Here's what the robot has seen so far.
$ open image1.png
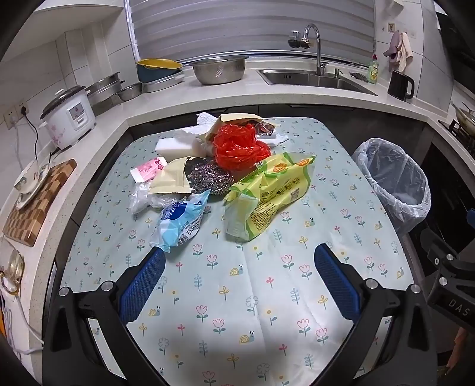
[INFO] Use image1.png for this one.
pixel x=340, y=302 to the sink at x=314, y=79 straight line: 117.9 cm
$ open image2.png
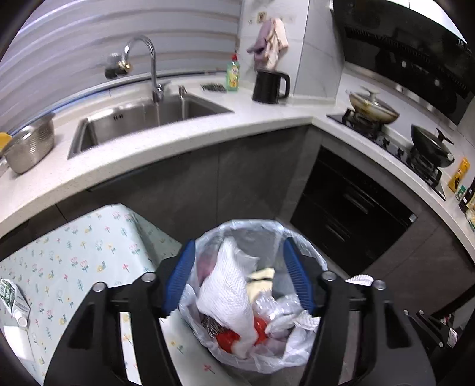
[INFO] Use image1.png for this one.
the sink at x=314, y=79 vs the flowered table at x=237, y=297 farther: the sink
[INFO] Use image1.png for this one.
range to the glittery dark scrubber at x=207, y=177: 31.5 cm
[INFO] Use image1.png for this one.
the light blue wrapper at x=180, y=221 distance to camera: 27.0 cm
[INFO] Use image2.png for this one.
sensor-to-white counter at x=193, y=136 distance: 44.7 cm
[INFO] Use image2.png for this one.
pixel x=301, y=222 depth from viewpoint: 110.9 cm
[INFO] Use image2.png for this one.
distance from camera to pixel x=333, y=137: 72.7 cm
